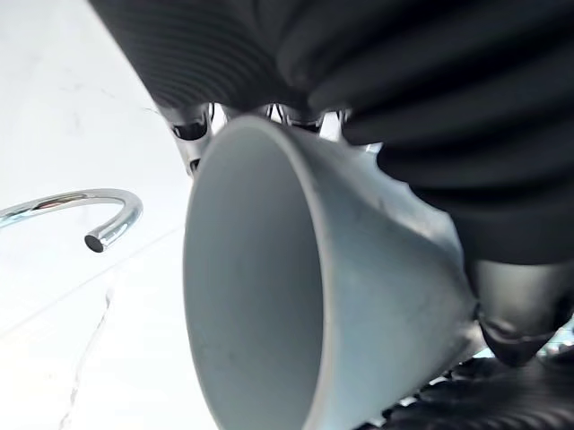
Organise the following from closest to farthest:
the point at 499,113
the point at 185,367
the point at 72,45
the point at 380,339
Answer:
the point at 499,113 < the point at 380,339 < the point at 72,45 < the point at 185,367

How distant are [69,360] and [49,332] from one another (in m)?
0.047

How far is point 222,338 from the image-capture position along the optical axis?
0.380ft

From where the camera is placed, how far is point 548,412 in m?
0.068

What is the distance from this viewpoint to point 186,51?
0.067 m

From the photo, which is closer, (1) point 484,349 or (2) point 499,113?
(2) point 499,113

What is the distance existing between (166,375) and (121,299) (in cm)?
14.9

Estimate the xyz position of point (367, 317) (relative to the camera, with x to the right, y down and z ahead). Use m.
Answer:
(0.017, 0.022, 0.063)

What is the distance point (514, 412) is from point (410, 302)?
0.039 m

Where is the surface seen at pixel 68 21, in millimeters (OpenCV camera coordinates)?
(-300, -263, 348)

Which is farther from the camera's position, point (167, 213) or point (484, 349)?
point (167, 213)

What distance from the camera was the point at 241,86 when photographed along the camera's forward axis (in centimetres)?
7.9

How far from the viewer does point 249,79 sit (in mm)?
77

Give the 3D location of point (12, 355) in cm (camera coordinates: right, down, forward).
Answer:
(-35.3, 16.6, 32.5)

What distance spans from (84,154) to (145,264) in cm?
19.2

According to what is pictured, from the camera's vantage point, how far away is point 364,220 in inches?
2.64

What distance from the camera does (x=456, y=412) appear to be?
7.5 centimetres

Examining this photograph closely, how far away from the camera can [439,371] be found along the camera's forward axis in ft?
0.271

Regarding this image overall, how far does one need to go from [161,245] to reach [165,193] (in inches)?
3.56

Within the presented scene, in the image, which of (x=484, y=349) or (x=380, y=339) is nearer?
(x=380, y=339)

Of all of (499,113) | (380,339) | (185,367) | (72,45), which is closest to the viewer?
(499,113)

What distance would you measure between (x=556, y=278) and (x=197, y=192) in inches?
4.44

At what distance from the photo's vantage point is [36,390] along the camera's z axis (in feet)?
1.096
